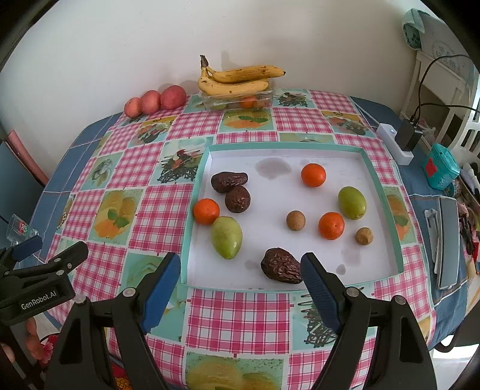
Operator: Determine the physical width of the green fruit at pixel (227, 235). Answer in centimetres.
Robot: 3.7 centimetres
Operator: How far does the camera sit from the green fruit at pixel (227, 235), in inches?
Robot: Maybe 8.2 inches.
